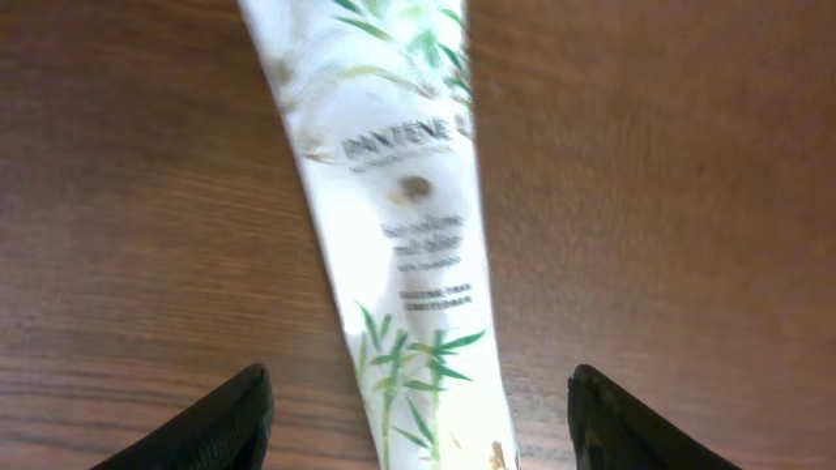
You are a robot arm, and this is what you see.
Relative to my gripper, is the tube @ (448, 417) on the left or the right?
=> From what I can see, right.
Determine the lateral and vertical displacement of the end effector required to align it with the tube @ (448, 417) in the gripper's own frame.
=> You'd move 0.5in right and 2.5in down.
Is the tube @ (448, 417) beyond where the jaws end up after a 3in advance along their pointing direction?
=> No.
